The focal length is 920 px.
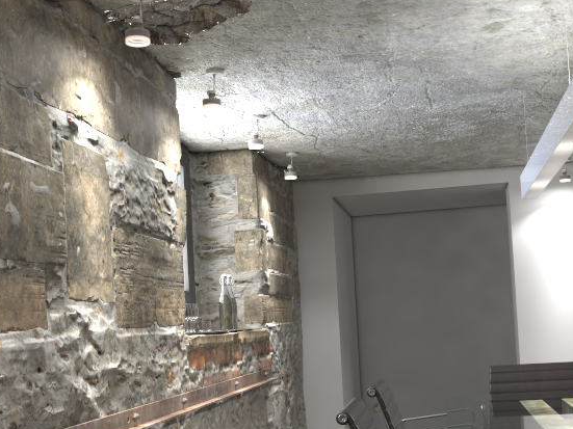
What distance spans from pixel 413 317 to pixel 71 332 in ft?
18.5

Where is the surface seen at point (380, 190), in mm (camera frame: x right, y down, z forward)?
(688, -175, 6760)

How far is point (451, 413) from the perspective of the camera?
11.5ft

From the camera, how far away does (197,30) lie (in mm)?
3372

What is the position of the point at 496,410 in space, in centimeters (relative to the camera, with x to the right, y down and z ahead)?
(82, 77, 352)

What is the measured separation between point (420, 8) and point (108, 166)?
118cm

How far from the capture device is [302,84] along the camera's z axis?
13.6ft

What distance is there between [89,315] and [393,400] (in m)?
1.54

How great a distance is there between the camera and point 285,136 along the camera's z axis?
5252 millimetres

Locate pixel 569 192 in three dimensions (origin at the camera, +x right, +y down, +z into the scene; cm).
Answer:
(204, -16, 652)

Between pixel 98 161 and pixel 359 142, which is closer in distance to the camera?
pixel 98 161

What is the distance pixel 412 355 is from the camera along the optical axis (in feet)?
26.0

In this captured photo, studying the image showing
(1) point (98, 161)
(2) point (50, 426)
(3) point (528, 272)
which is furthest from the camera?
(3) point (528, 272)

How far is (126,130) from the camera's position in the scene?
328 centimetres

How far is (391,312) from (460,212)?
106 centimetres

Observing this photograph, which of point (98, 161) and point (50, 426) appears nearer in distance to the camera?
point (50, 426)

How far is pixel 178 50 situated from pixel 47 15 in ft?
3.02

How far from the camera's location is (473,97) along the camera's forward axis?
448 cm

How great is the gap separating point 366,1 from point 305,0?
21cm

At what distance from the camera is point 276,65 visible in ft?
12.6

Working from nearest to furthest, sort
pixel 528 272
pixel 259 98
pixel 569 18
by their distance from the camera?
pixel 569 18 < pixel 259 98 < pixel 528 272

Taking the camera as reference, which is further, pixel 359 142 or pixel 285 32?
pixel 359 142

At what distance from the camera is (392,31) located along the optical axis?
11.3 feet
